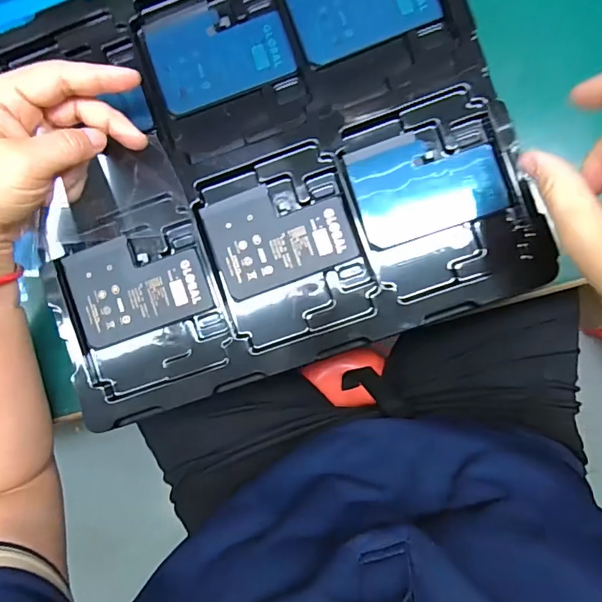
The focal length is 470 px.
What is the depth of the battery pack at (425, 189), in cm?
30.5
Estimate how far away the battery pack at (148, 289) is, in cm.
31.8
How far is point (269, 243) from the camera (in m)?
0.308
